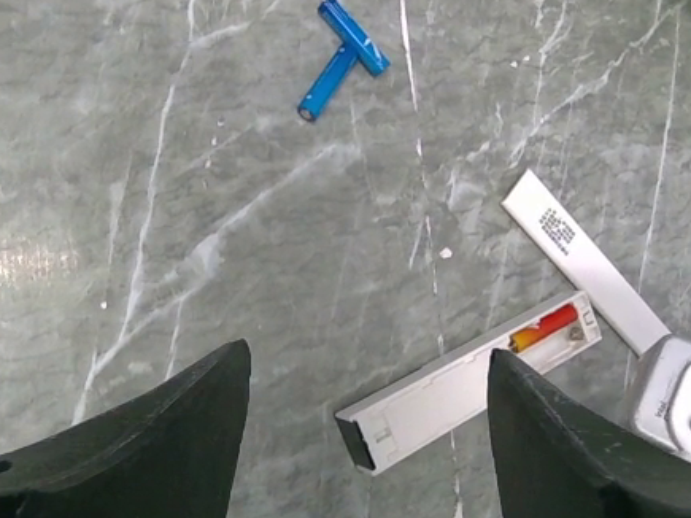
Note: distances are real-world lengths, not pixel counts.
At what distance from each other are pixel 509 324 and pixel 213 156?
0.17 meters

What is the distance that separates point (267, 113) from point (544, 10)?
0.19 m

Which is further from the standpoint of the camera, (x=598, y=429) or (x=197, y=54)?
(x=197, y=54)

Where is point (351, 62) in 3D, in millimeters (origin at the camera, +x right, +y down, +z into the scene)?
(4, -96, 309)

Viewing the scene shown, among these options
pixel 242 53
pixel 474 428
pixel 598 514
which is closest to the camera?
pixel 598 514

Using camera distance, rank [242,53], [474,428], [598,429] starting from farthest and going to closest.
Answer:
[474,428] > [242,53] > [598,429]

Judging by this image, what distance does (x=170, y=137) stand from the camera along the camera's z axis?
27.8 centimetres

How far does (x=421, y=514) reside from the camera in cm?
30.1

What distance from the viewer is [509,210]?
337 mm

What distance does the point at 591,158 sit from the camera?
0.37 metres

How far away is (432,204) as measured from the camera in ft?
1.06

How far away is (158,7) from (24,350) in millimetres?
156

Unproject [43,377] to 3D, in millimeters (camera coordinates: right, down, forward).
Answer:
(-117, 46, 249)

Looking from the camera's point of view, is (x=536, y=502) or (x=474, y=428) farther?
(x=474, y=428)

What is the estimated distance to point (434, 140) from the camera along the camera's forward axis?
1.077ft

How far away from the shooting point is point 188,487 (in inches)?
4.19

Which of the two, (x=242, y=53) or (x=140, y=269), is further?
(x=242, y=53)

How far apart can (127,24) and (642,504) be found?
0.28 m

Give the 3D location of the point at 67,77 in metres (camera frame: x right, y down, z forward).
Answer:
(-0.113, -0.074, 0.265)

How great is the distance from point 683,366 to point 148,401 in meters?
0.18

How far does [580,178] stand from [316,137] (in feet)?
0.54

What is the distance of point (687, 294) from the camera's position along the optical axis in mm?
388

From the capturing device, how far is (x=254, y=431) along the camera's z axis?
0.905 feet
